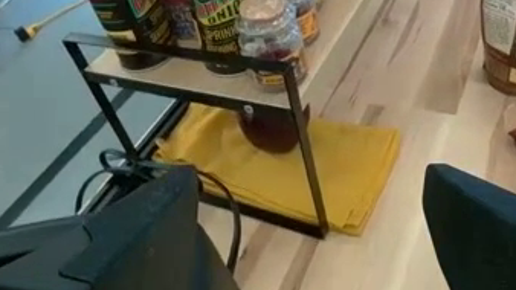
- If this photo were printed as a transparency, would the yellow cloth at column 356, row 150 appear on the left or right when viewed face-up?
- Right.
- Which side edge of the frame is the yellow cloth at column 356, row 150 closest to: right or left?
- Right.
